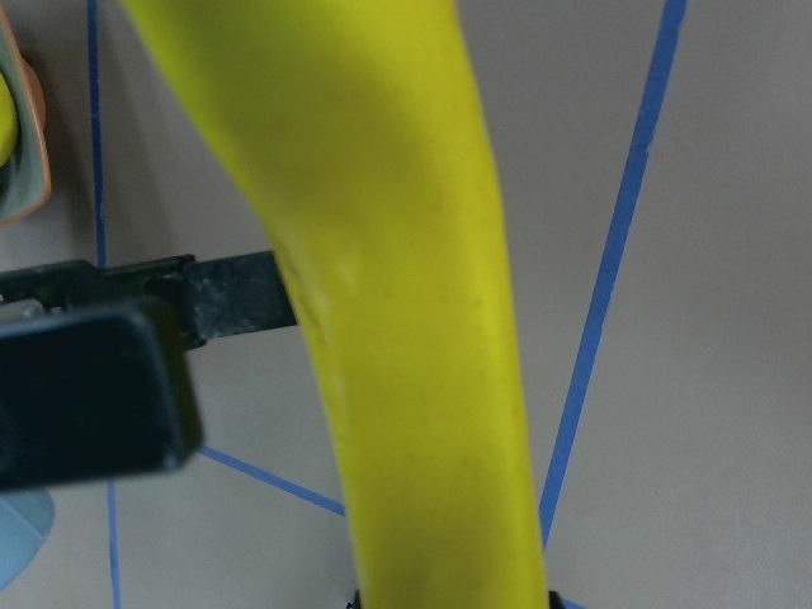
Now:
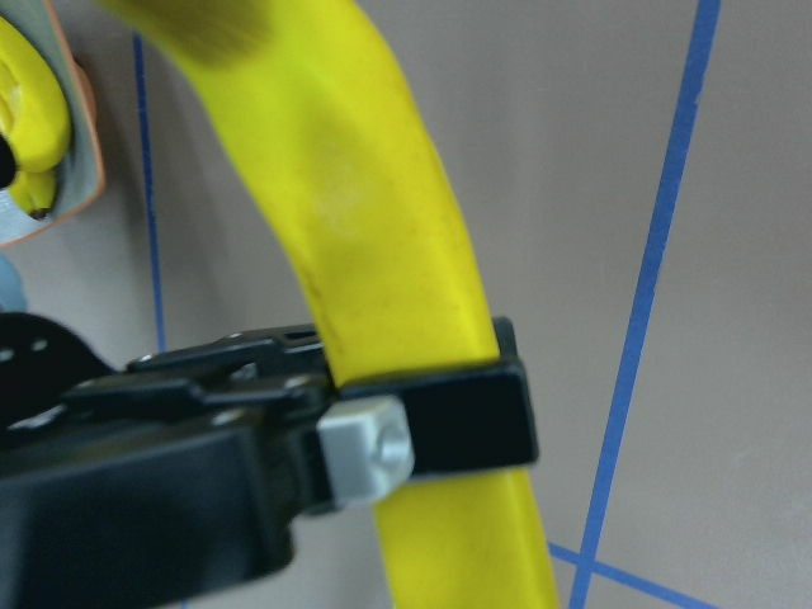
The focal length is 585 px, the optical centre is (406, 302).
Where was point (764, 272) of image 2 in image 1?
[766, 351]
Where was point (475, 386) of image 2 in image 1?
moved
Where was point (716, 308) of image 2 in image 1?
[708, 386]
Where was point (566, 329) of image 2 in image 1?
[535, 392]
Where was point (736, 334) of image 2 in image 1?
[727, 416]
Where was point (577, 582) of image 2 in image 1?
out of view
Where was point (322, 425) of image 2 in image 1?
moved
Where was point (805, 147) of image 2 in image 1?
out of view
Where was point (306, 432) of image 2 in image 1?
on the gripper
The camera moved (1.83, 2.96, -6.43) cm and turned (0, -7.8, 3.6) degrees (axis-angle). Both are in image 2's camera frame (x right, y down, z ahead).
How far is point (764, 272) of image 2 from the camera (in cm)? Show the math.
In image 1: (766, 351)
Lens distortion: small
Without the rotation = (766, 351) rotated by (0, 7.8, -3.6) degrees = (889, 328)
Shift in x = 889 - 764 = 125 px
Pixels from centre = 889 - 406 = 483 px
Depth = (focal length · move right - pixels from centre · move ahead) / shift = (585 · 1.83 - 483 · (-6.43)) / 125 = (1070.55 - (-3105.69)) / 125 = 4176.24 / 125 = 33.4 cm
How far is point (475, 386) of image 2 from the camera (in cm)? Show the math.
In image 1: it moved, so can't triangulate
Estimated depth ≈ 12.3 cm
